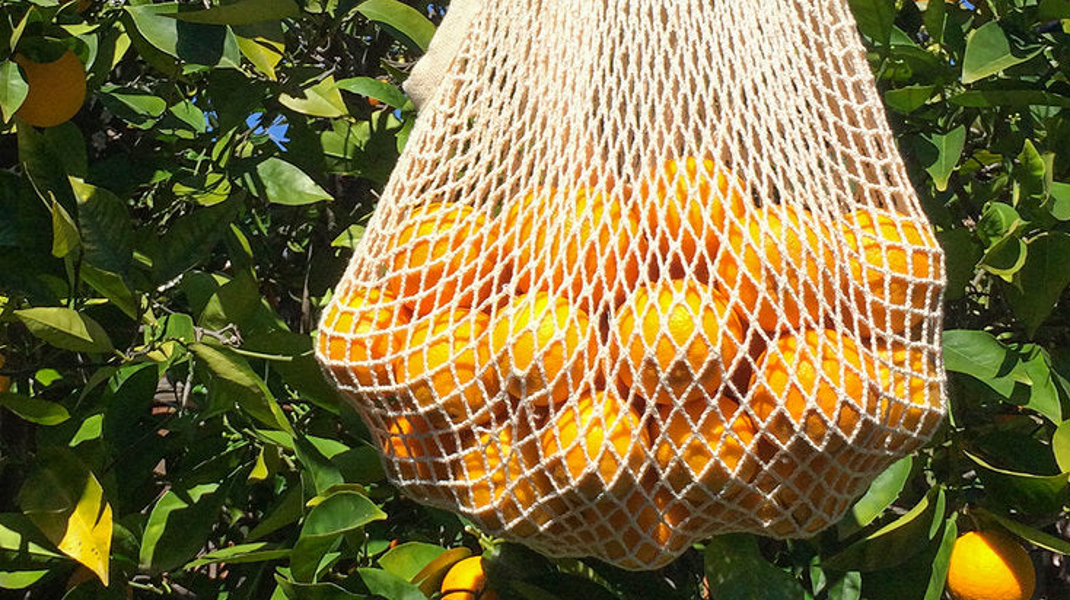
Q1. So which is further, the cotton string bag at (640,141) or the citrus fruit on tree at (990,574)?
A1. the citrus fruit on tree

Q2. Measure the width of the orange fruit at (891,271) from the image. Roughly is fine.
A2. 66 mm

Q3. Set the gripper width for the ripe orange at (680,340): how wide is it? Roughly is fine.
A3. 68 mm

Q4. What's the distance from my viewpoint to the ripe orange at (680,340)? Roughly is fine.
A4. 1012 mm

